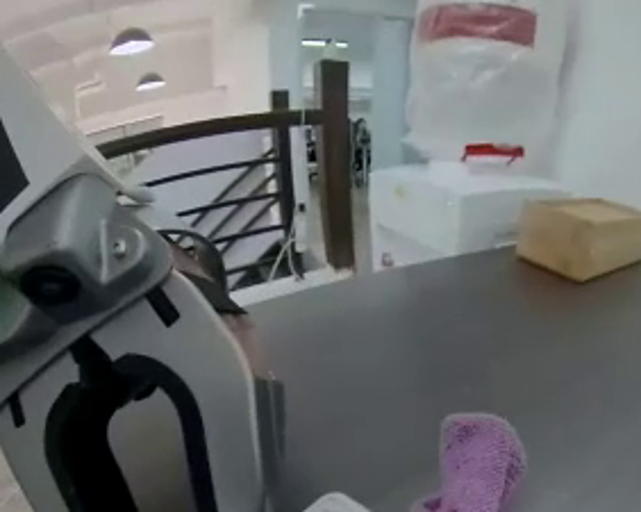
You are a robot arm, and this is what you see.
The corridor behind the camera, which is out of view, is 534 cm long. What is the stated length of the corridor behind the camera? 534 cm
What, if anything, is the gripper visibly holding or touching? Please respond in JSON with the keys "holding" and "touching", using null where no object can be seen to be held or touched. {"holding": null, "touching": null}
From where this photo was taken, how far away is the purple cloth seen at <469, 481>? 77 mm
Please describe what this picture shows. The picture shows a grey tabletop with a purple cloth and a light wooden box on it, part of a robotic device at the left, and a stair railing and white containers in the background.
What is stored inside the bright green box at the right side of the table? The box at the right is light wooden brown, not green, and its contents are not visible.
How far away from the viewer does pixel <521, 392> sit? 197 mm
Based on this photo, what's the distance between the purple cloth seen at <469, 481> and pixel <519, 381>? 168 mm
